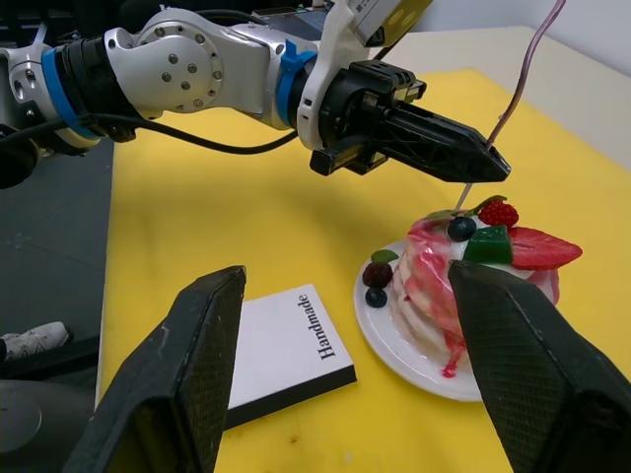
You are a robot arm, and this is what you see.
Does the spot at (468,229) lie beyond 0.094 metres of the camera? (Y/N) Y
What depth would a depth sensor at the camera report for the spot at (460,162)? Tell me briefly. The camera is 0.212 metres from the spot at (460,162).
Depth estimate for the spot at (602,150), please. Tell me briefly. 0.450 metres.
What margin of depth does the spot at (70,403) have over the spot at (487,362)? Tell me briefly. My estimate is 0.293 metres.
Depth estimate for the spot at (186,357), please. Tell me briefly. It's 0.063 metres away.
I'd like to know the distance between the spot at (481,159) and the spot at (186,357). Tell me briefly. I get 0.191 metres.
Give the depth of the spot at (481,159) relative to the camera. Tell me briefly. Around 0.207 metres.
